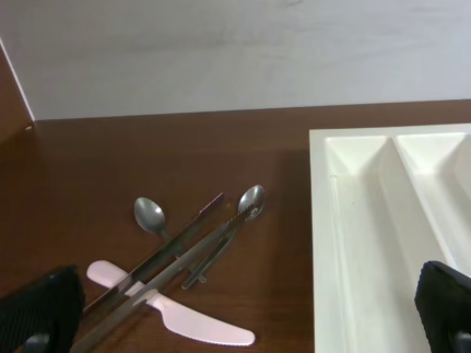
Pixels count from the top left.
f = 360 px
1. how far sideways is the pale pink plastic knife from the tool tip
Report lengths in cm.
Just about 5.1 cm to the left.
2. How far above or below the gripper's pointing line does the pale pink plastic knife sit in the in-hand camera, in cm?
16.3 cm down.
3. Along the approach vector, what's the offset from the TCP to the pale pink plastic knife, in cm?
The pale pink plastic knife: 11.9 cm.
